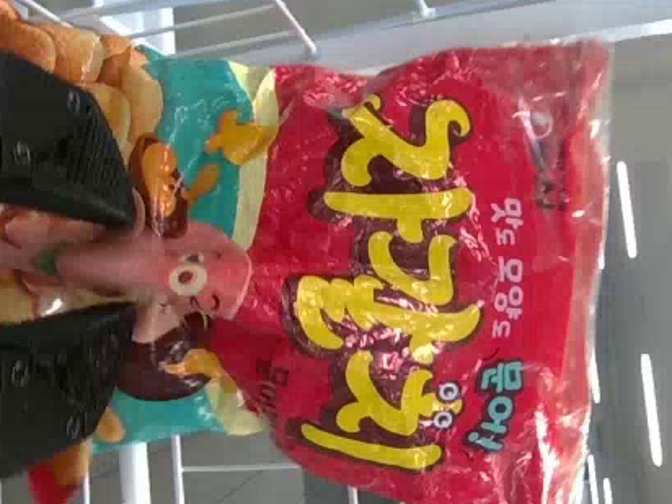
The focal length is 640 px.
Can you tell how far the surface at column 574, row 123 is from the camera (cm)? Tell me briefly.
Somewhere near 19.1cm.
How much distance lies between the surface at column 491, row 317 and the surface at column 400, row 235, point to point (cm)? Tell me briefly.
~3.6cm
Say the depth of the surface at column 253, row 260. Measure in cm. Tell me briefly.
Looks like 19.1cm.
